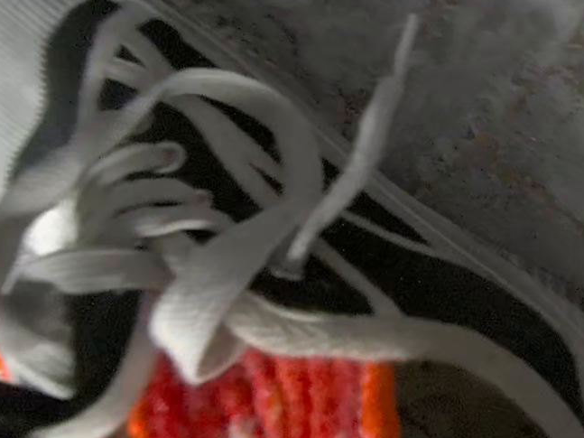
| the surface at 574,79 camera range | 168 mm |
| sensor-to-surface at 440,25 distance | 179 mm |
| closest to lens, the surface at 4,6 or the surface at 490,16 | the surface at 490,16 |
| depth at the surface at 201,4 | 206 mm |
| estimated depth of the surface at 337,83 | 195 mm |
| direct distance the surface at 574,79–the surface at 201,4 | 123 mm |
